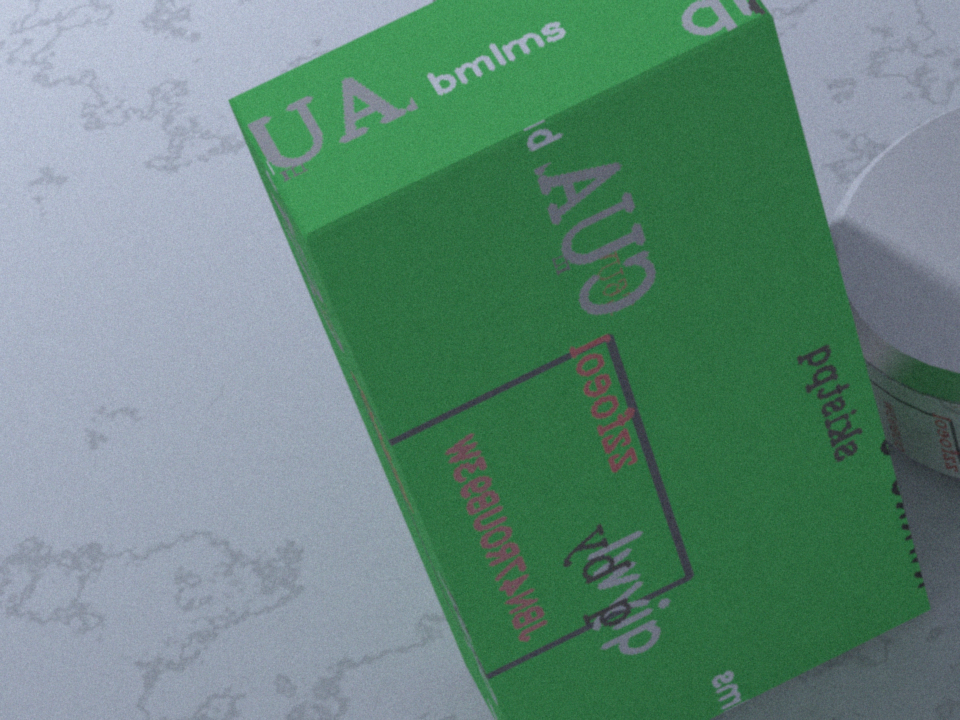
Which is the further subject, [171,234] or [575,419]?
[171,234]

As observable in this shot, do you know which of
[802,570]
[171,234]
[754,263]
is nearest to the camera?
[754,263]

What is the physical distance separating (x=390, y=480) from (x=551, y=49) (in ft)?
0.377

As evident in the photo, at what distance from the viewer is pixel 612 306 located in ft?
2.268

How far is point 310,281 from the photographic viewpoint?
2.282 feet

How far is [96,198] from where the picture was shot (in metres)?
0.918

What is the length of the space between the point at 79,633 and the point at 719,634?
0.149 m

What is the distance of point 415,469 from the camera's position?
69.9 centimetres

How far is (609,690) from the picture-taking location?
76.1cm

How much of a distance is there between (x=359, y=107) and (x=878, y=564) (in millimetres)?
161

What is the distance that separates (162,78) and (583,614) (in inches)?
9.69

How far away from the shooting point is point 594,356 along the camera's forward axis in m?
0.698

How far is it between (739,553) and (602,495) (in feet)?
0.128

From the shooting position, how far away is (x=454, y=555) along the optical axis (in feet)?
2.357

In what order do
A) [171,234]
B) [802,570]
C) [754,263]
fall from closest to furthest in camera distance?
1. [754,263]
2. [802,570]
3. [171,234]

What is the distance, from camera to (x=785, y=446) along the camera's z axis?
0.734m

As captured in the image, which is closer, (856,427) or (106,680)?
(856,427)

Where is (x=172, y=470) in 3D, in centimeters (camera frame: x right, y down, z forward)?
(-6.7, 2.4, 85.8)

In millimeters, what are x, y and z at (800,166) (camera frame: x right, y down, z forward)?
(56, -34, 686)

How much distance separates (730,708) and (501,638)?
2.49 inches

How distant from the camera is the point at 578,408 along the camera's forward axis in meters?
0.705

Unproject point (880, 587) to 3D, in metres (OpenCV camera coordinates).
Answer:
(0.078, 0.044, 0.772)

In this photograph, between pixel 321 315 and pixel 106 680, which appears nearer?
pixel 321 315
